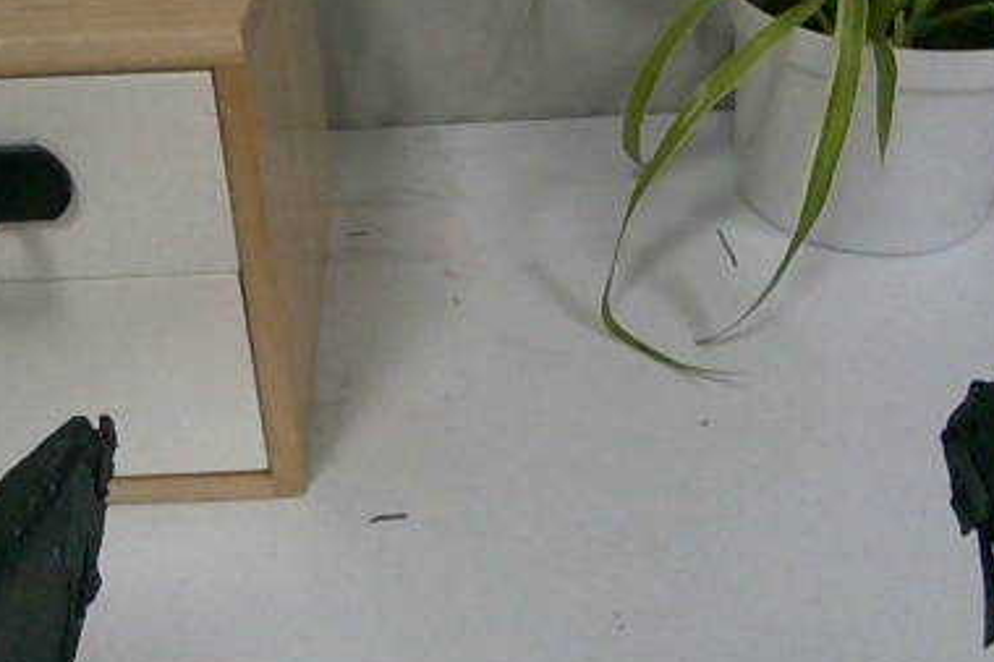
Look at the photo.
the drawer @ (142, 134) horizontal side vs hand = left
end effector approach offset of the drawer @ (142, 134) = 23.1 centimeters
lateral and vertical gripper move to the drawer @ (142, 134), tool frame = left by 9.5 centimeters; down by 8.8 centimeters
